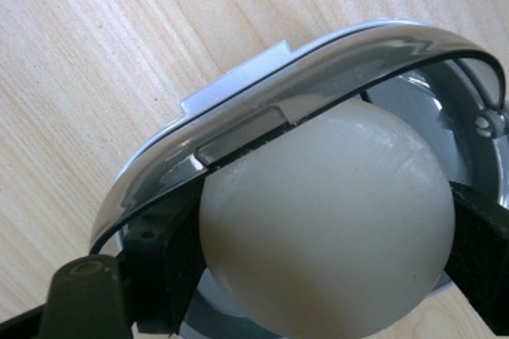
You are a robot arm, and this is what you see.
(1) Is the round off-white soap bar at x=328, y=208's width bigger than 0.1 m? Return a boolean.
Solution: false
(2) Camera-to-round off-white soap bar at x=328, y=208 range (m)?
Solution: 0.075 m
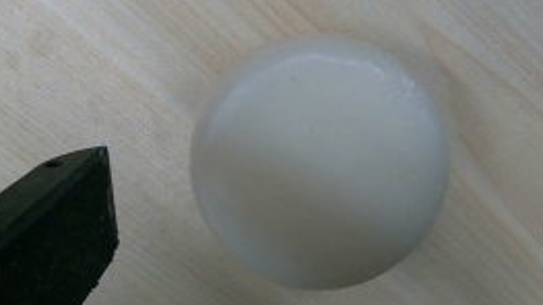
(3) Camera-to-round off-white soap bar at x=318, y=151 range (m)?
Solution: 0.106 m
